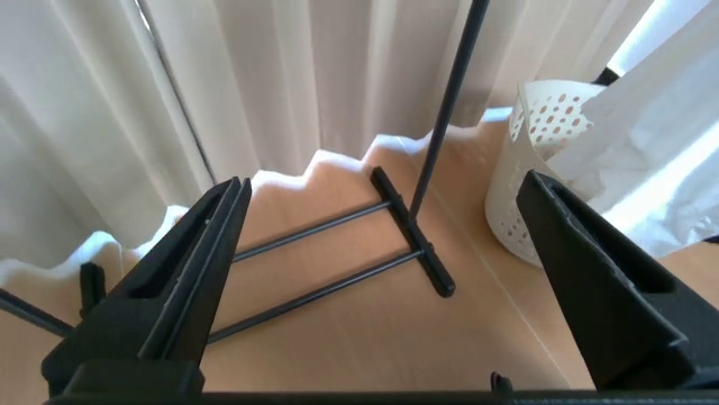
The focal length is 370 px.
What is the distance between the camera and the spot at pixel [269, 183]? Reply in plain English.
The spot at pixel [269, 183] sits about 1055mm away.

Find the distance between the spot at pixel [458, 24] and the spot at pixel [488, 210]. Reply in plain English.
Straight line: 467mm.

Compare the spot at pixel [458, 24] with the spot at pixel [682, 113]: which one is closer to the camera? Reply in plain English.
The spot at pixel [682, 113] is closer.

